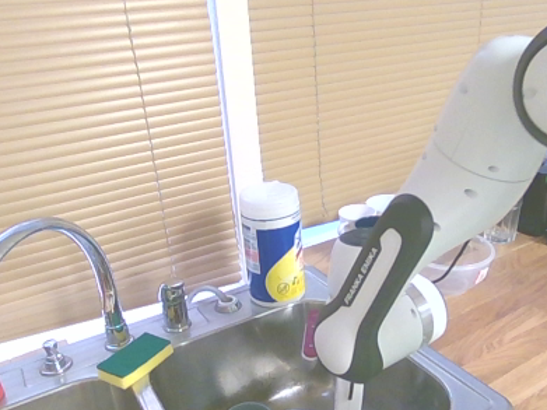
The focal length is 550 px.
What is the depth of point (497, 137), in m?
0.50
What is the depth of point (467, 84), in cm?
50.7
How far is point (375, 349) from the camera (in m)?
0.62
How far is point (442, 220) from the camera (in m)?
0.54
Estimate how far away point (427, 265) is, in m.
0.57
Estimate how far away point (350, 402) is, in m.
0.76
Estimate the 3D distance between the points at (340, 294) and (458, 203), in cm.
25.9
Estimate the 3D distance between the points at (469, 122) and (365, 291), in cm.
21.1
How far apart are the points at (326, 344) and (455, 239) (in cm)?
20.3
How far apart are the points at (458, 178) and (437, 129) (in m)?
0.06
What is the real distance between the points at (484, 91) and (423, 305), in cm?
29.0
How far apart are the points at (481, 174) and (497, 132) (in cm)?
4.5
